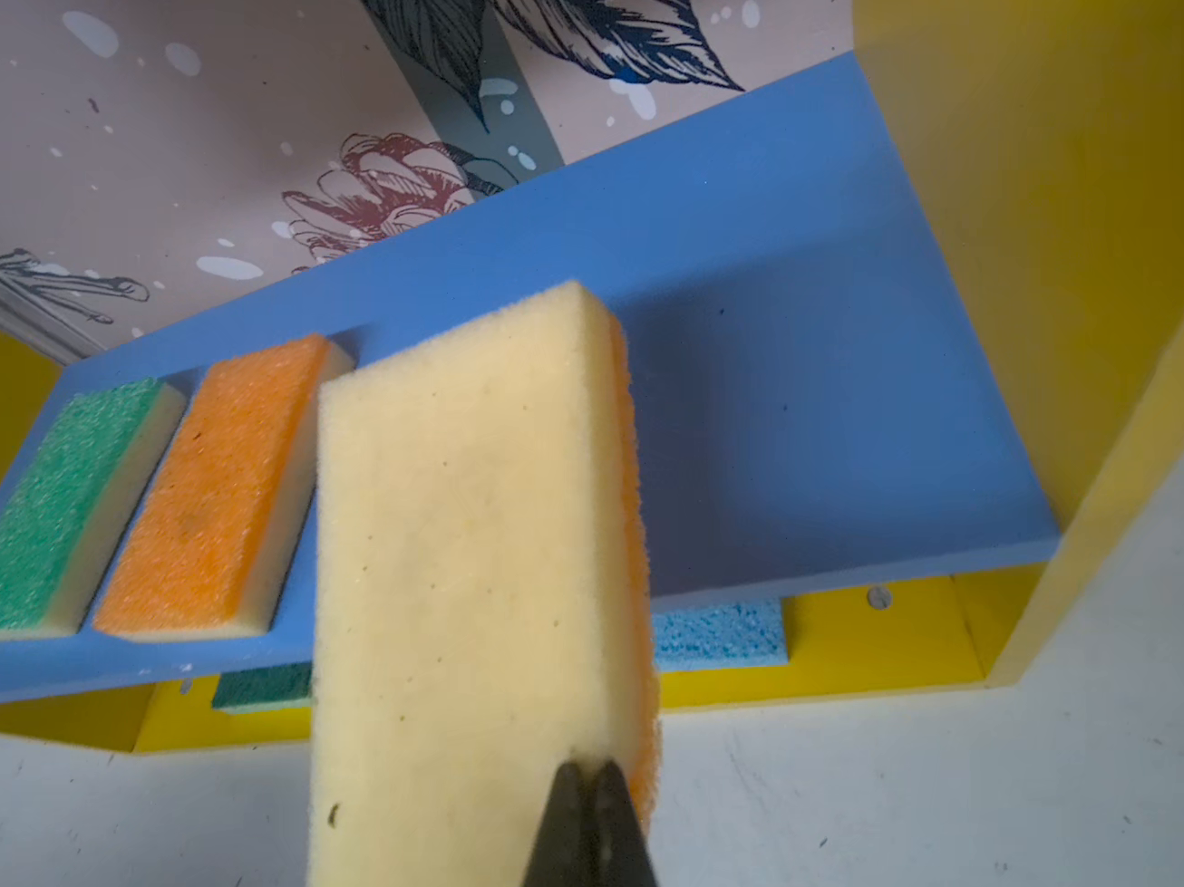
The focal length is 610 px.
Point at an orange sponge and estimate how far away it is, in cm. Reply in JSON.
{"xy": [196, 583], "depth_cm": 21.2}
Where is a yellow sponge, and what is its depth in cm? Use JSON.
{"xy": [486, 673], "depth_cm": 10.3}
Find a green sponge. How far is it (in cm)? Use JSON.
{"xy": [26, 591], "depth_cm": 25.3}
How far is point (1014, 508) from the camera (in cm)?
14.2
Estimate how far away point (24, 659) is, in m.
0.266
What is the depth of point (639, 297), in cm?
22.4
